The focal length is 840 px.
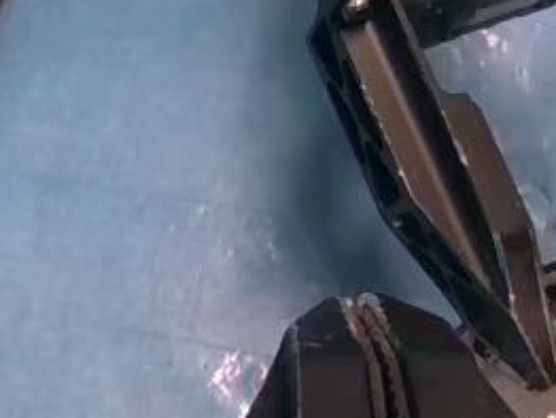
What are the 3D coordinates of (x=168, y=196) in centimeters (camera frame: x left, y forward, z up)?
(2.7, 20.4, 0.3)

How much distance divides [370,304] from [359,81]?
0.060 metres

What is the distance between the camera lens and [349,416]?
7.3 cm

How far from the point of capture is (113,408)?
0.179m

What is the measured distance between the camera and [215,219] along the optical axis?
20.2cm

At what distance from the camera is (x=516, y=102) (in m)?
0.225

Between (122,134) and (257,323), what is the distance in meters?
0.061

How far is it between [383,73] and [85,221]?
0.293 ft

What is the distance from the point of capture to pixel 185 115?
8.48 inches

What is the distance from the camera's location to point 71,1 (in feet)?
0.765

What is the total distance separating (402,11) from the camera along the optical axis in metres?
0.141

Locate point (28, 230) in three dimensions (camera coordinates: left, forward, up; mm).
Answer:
(60, 199, -5)

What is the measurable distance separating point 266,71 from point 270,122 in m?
0.016

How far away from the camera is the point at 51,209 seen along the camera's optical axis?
0.202m

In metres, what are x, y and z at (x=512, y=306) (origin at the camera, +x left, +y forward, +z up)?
(-0.037, 0.133, -0.016)

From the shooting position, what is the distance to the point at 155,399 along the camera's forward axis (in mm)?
181

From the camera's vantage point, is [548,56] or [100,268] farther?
[548,56]

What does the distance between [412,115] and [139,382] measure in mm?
86

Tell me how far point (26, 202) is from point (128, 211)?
2.5 cm
